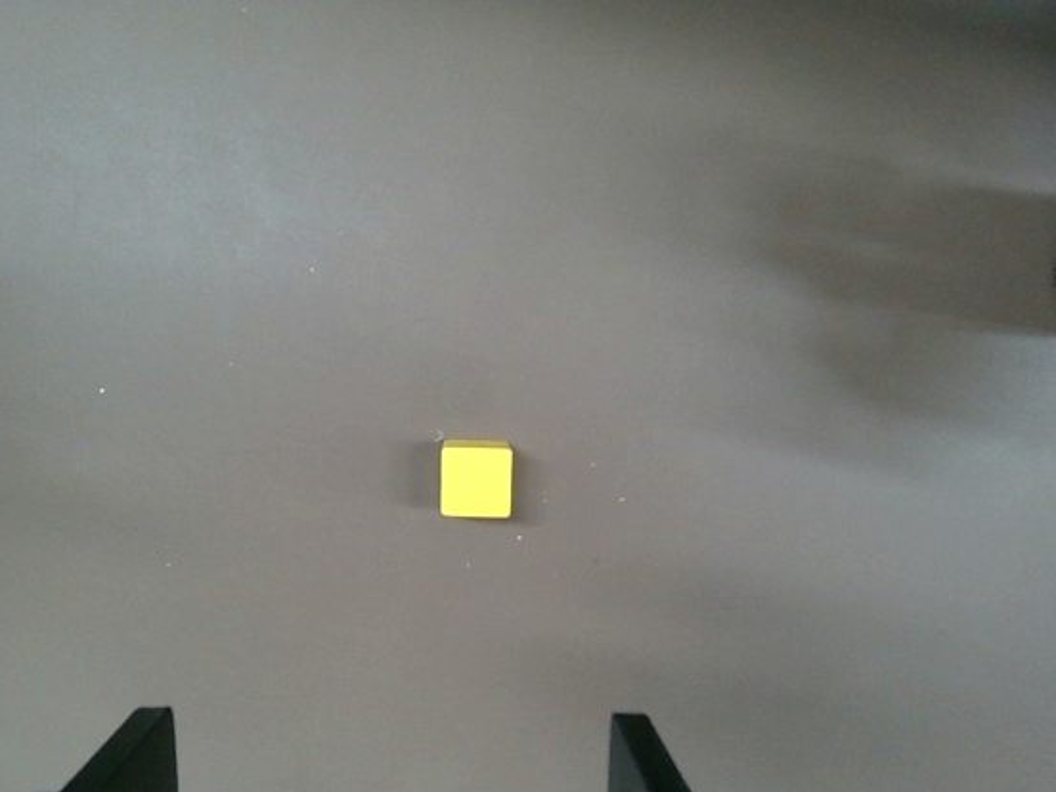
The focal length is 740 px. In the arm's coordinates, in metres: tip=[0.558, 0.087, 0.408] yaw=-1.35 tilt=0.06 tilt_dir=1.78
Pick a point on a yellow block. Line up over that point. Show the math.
Yellow block: pixel (475, 467)
Spot straight below the gripper: (460, 487)
Error right in the image ≈ 0.010 m
Error up in the image ≈ 0.014 m
Image right, in the arm's axes = (cos(yaw), sin(yaw)) = (cos(-1.35), sin(-1.35)) = (0.219, -0.976)
Image up, in the arm's axes = (-sin(yaw), cos(yaw)) = (0.976, 0.219)
Move = error right · image right + error up · image up = 0.010 · (0.219, -0.976) + 0.014 · (0.976, 0.219) = (0.016, -0.007) m
Goal = tip + move = (0.558, 0.087) + (0.016, -0.007) = (0.574, 0.080) m
Length of the move = √(0.016² + (-0.007)²) = 0.017 m
Already lined up (within 0.02 m)? 0.017 < 0.02, so yes
